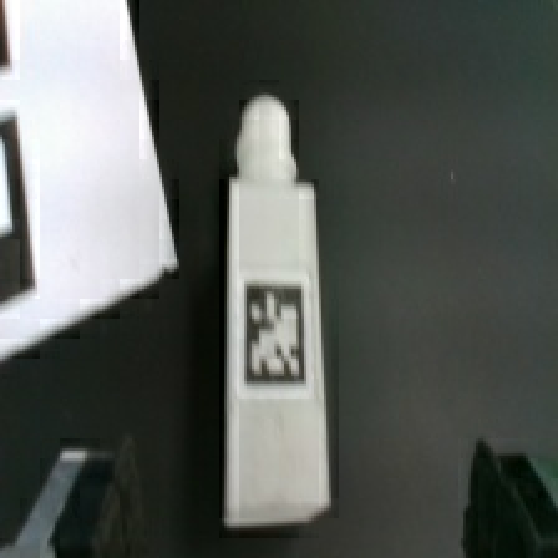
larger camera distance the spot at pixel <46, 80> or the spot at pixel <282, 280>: spot at pixel <46, 80>
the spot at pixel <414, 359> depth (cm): 16.7
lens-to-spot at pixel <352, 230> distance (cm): 17.7
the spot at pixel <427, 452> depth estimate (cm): 15.8
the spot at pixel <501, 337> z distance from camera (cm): 17.6
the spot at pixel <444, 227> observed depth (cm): 18.6
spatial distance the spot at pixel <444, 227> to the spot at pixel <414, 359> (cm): 4.3
